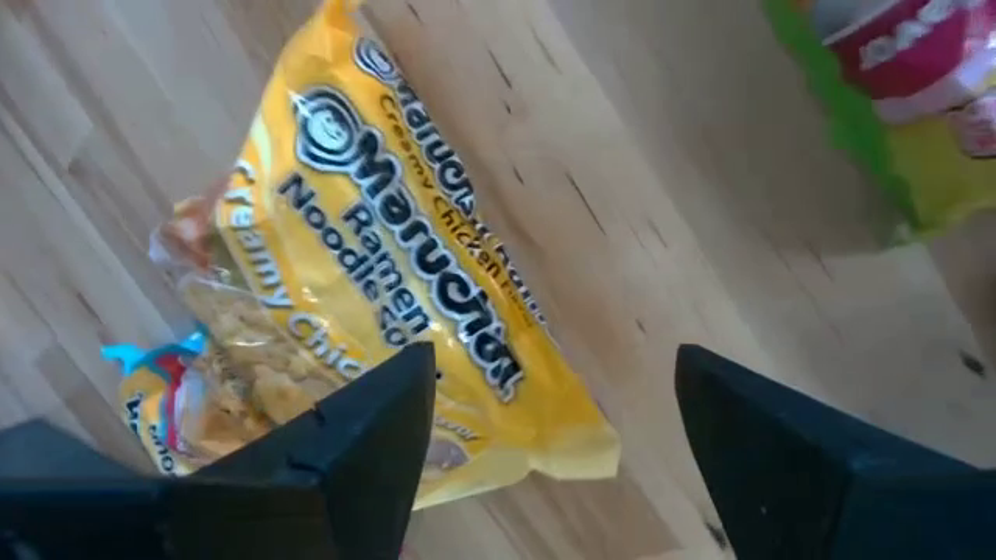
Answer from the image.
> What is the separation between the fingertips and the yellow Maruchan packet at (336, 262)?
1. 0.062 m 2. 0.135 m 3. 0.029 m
1. 0.062 m
